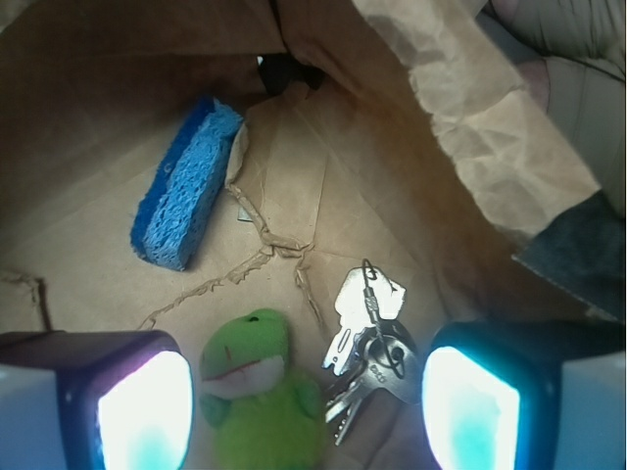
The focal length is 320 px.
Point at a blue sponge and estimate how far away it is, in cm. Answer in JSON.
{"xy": [184, 186], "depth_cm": 12.7}
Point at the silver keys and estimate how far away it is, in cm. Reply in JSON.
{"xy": [369, 342], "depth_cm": 14.8}
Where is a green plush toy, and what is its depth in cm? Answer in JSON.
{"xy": [259, 392], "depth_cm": 11.4}
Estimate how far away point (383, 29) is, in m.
0.065
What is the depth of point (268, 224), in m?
0.156
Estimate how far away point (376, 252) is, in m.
0.160
